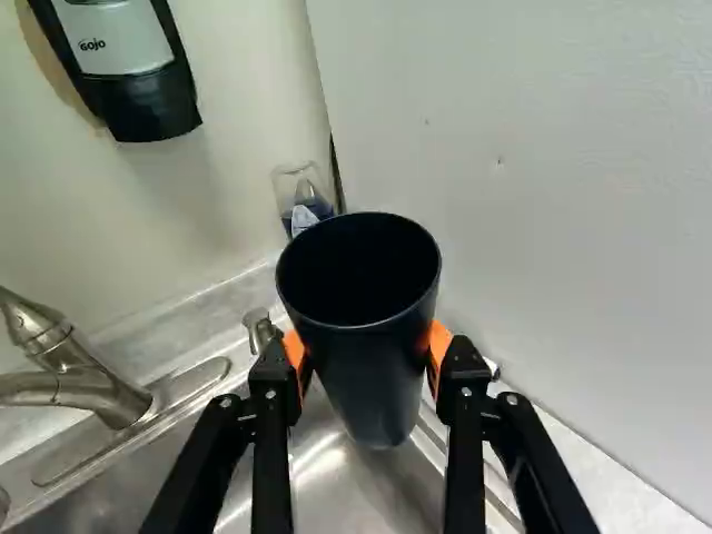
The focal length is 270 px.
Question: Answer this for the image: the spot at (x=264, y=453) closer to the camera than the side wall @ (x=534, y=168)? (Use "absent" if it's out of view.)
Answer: yes

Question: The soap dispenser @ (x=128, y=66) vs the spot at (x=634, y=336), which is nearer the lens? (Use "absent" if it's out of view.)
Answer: spot at (x=634, y=336)

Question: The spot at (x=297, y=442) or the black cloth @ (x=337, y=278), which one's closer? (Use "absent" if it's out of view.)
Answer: absent

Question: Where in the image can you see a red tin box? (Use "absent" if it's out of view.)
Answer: absent

